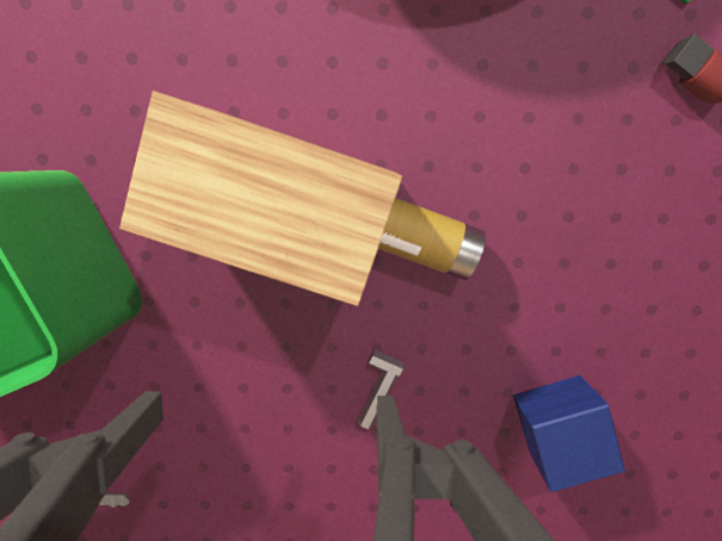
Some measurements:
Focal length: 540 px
Q: The spot at pixel (652, 118) is how far from the camera in mm? Roughly is fine. Spell it out.
A: two hundred sixty-three millimetres
Q: What's the range from the camera to the spot at pixel (362, 104) in mm? Roughly is fine. Spell it out.
A: two hundred sixty-four millimetres
Q: distance from camera to the battery at (432, 240) in mm? Roughly is fine. Spell it out.
A: two hundred fifty-one millimetres
Q: Which object has the greater depth, the hex key at (381, 386) or the block at (258, 199)?
A: the hex key
